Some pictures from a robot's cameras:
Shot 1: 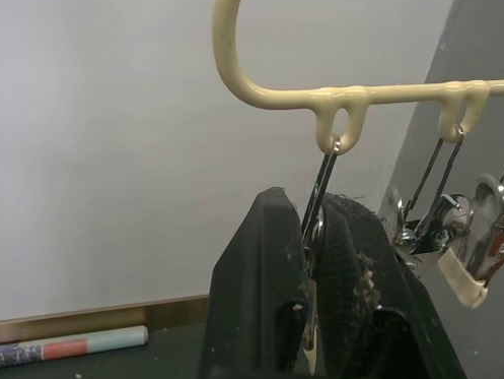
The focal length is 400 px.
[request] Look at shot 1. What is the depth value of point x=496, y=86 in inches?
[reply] 5.3
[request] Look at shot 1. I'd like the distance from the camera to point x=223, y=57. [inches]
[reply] 3.7
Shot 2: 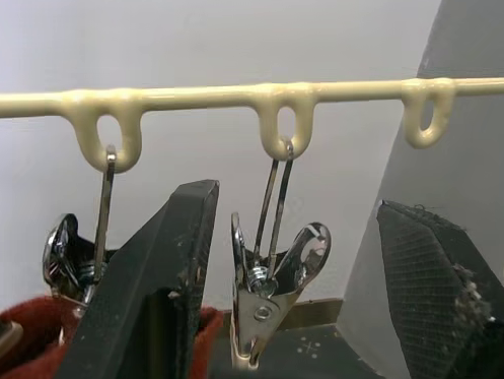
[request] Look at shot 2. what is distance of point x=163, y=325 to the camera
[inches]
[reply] 2.6
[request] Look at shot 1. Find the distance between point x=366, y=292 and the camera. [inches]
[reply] 2.6
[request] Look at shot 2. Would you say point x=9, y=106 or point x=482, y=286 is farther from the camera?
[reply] point x=9, y=106
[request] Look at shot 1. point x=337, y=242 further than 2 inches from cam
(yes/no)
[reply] yes
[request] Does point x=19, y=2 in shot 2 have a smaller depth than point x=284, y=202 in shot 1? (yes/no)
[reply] no
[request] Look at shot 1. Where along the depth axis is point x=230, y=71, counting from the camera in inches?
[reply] 3.7
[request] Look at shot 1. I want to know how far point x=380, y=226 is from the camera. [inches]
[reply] 3.1
